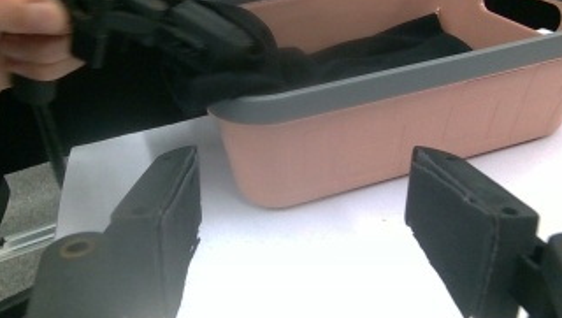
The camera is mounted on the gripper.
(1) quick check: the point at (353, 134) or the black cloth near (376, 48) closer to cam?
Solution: the point at (353, 134)
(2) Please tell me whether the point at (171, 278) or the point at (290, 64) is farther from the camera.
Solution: the point at (290, 64)
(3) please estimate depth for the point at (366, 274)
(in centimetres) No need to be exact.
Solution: about 21 cm
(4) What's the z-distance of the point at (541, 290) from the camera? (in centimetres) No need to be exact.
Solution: about 6 cm
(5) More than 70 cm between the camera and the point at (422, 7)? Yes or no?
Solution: no
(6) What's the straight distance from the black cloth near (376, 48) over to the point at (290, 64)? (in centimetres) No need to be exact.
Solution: about 9 cm
